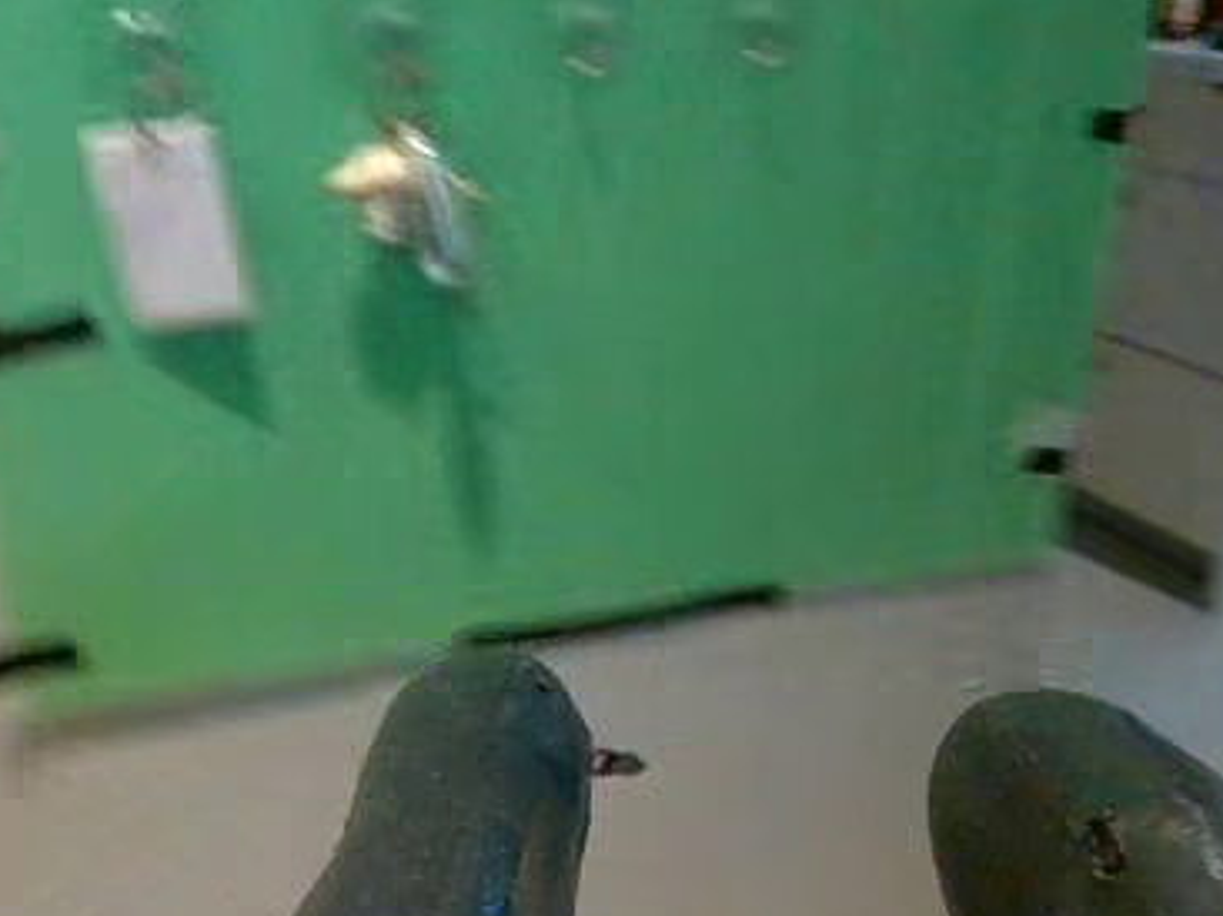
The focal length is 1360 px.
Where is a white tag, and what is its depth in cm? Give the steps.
Position in the image: (155, 172)
Edge pixels: (146, 129), (190, 325)
Size in pixels = √((190 − 146)² + (325 − 129)²) = 201 px
Real size ≈ 7.4 cm
Distance from the camera = focal length × real size / size in pixels = 1360 × 7.4 / 201 = 50.1 cm
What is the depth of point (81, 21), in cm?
49.8
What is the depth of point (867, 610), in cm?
77.9
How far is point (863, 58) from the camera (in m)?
0.62
